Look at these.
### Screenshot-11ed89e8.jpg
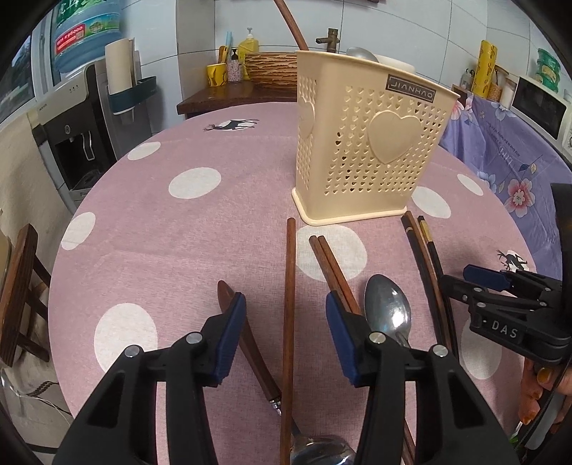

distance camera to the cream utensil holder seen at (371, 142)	14.8 cm
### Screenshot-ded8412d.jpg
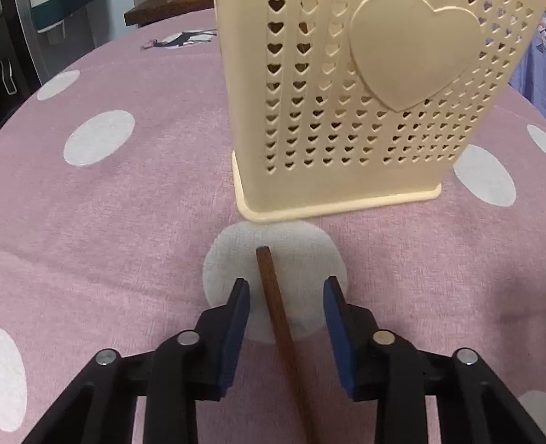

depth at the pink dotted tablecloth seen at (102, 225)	14.8 cm
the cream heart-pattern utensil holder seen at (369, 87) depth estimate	8.7 cm
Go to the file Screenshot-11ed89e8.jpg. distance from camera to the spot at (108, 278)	15.8 cm
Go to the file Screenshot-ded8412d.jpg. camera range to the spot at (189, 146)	18.3 cm
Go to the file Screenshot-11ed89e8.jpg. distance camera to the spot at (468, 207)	25.8 cm
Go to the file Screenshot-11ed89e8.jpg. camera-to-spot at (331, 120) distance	13.0 cm
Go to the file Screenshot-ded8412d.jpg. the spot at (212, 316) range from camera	9.2 cm
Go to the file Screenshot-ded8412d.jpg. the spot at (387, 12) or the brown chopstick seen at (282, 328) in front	the spot at (387, 12)
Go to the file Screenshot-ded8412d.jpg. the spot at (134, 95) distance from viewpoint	22.5 cm
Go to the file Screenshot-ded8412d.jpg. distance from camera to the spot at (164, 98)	21.8 cm
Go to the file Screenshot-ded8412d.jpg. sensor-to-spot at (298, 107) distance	9.3 cm
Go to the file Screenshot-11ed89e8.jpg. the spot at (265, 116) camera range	42.0 cm
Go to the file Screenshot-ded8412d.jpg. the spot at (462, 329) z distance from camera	11.5 cm
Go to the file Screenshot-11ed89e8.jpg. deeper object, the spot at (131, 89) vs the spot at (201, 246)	the spot at (131, 89)
